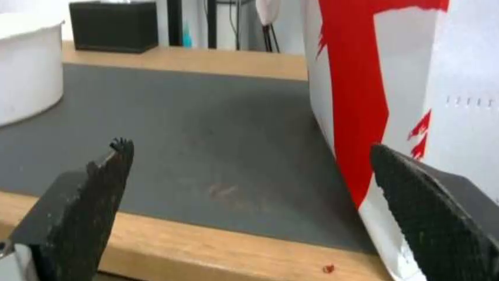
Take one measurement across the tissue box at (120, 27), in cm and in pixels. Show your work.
Physical size ≈ 22.9 cm
Edge pixels: (72, 26), (157, 28)
Size in the image = √((157 - 72)² + (28 - 26)²) = 85 px
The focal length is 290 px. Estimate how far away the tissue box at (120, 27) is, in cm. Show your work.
Depth = focal length · physical size / size in the image = 290 · 22.9 / 85 = 78.1 cm
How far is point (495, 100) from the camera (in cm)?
16.9
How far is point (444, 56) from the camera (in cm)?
16.7
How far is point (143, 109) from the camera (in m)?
0.450
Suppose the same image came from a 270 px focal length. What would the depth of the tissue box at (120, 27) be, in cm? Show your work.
Depth = focal length · physical size / size in the image = 270 · 22.9 / 85 = 72.7 cm
